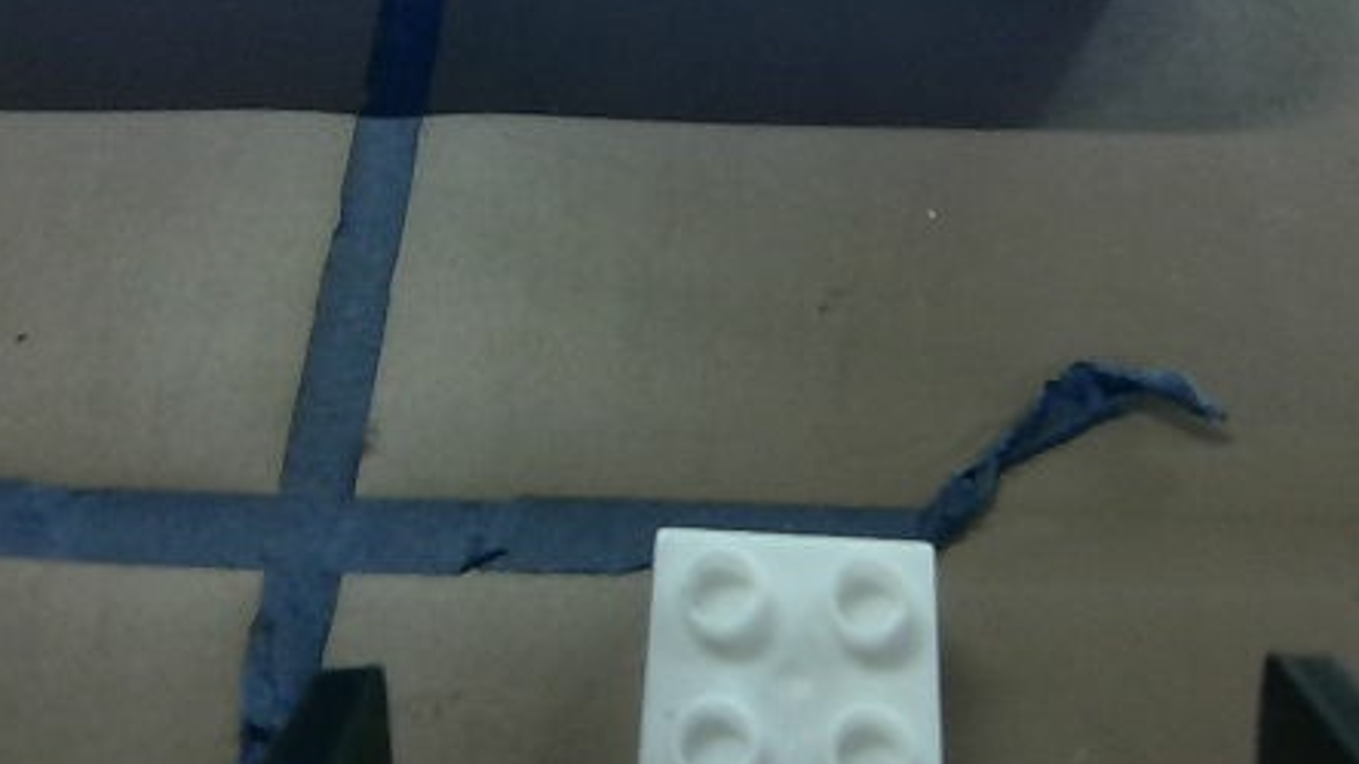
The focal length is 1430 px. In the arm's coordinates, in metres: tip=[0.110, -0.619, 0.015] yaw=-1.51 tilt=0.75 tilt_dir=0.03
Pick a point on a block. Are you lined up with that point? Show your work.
Block: at (789, 744)
Spot straight below the gripper: (816, 697)
Offset right in the image ≈ -0.004 m
Offset up in the image ≈ -0.007 m
Image right, in the arm's axes = (cos(yaw), sin(yaw)) = (cos(-1.51), sin(-1.51)) = (0.061, -0.998)
Image up, in the arm's axes = (-sin(yaw), cos(yaw)) = (0.998, 0.061)
Move = offset right · image right + offset up · image up = -0.004 · (0.061, -0.998) + (-0.007) · (0.998, 0.061) = (-0.007, 0.004) m
Target = tip + move = (0.110, -0.619) + (-0.007, 0.004) = (0.103, -0.615) m
Distance to move = √((-0.007)² + 0.004²) = 0.008 m
Lined up (within 0.02 m)? 0.008 < 0.02, so yes
